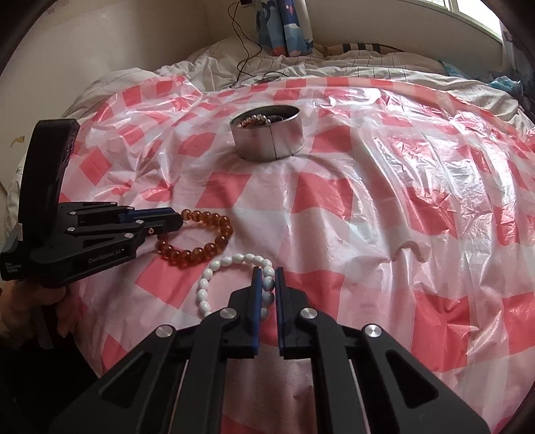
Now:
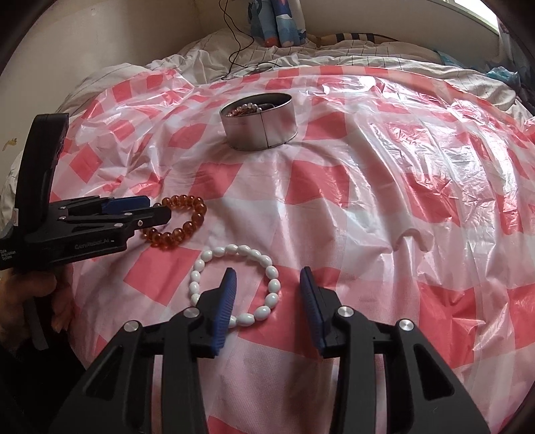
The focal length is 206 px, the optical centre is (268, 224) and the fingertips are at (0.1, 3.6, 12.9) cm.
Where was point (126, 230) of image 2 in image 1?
[136, 240]
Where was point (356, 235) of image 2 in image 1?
[358, 245]
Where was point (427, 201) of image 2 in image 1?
[426, 214]
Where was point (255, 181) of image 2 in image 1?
[264, 192]
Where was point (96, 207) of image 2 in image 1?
[107, 215]
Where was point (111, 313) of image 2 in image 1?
[121, 313]
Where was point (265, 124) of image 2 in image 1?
[274, 136]
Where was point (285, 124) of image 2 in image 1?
[292, 136]
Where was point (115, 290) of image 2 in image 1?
[126, 291]
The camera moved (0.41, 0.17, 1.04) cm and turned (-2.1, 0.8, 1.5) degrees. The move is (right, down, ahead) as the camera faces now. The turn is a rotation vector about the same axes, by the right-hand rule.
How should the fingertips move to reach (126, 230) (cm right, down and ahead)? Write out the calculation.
In image 1: (136, 240)
Lens distortion: too large to triangulate
Estimated depth: about 11.9 cm
Right of the camera: about -9.9 cm
Down from the camera: about 0.4 cm
From the fingertips = (right, down, depth) - fingertips = (-9.9, 0.4, 11.9) - (0.1, 3.6, 12.9) = (-10.0, -3.2, -1.0) cm
Between the fingers? no
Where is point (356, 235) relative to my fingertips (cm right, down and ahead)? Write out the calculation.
In image 1: (358, 245)
Lens distortion: small
Corrected for the turn = (358, 245) rotated by (2.1, -0.8, -1.5) degrees = (355, 235)
Shift in x = 355 - 356 = -1 px, too small to triangulate
Estimated depth: about 13.1 cm
Right of the camera: about 6.0 cm
Down from the camera: about 0.8 cm
From the fingertips = (right, down, depth) - fingertips = (6.0, 0.8, 13.1) - (0.1, 3.6, 12.9) = (5.9, -2.8, 0.2) cm
Between the fingers? no
